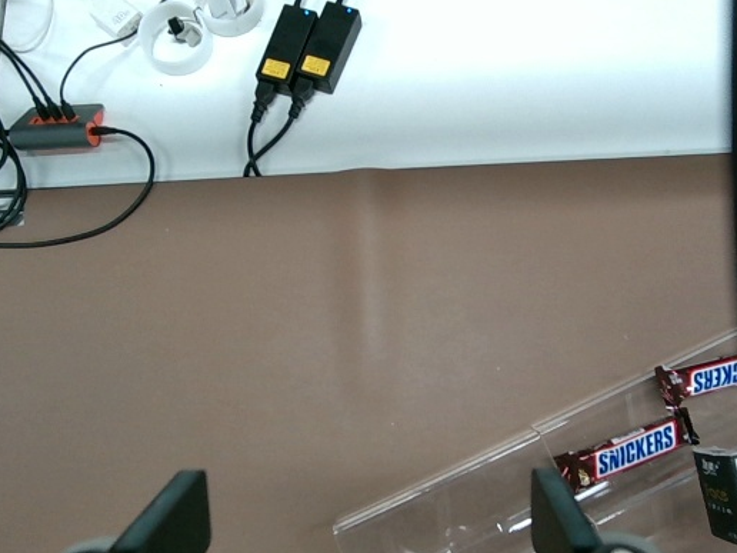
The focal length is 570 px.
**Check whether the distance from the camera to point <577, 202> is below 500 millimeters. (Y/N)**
N

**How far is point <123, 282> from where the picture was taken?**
Approx. 642 millimeters

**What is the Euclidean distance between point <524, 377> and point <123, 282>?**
Approx. 443 millimeters

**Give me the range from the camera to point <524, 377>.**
Approx. 572 millimeters

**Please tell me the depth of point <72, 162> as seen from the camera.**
Approx. 691 millimeters

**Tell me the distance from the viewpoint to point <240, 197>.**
Approx. 671 millimeters

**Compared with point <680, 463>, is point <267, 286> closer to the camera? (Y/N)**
N

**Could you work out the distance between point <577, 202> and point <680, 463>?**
Approx. 295 millimeters

